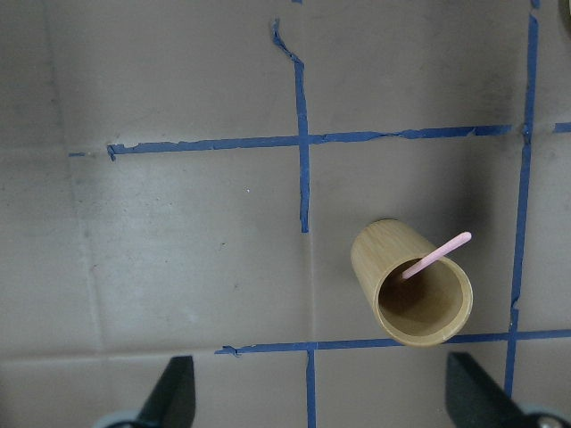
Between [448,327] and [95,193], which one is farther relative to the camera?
[95,193]

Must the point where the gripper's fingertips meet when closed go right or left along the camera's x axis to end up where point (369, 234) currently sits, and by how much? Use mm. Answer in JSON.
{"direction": "right", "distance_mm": 71}

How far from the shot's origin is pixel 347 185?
44.6cm

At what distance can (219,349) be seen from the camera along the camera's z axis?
48.6cm

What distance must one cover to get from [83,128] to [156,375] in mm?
296

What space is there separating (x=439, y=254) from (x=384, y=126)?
0.552 ft

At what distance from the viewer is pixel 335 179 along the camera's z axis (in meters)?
0.444

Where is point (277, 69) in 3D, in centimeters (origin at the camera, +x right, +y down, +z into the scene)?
(-1.3, -14.5, 42.1)

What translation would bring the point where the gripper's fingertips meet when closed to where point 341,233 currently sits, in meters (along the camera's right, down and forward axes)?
(0.045, -0.036, 0.297)

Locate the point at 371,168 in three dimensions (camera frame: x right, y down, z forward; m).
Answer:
(0.086, -0.046, 0.442)

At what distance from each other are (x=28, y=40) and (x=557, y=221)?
0.591 m

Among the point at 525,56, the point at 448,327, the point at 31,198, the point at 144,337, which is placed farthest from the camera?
the point at 144,337

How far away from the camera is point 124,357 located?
0.488 metres

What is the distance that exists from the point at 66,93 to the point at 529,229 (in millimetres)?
518

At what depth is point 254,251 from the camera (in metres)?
0.461

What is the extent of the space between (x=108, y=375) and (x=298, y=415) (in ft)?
0.768

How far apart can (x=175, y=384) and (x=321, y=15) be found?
15.15 inches

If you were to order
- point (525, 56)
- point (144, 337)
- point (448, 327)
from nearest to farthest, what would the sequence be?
point (448, 327) < point (525, 56) < point (144, 337)

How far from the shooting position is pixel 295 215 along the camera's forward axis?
1.484 feet

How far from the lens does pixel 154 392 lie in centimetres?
11.9

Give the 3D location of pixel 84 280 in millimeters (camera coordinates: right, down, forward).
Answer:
(-234, 79, 467)

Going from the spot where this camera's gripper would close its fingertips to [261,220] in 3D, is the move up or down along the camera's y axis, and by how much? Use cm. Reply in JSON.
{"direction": "up", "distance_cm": 5.0}

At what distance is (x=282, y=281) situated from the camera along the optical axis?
468 millimetres

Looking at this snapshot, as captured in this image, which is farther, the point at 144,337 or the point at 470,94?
the point at 144,337

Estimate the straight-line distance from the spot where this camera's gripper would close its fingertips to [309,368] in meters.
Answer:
0.356

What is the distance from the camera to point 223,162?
0.440 m
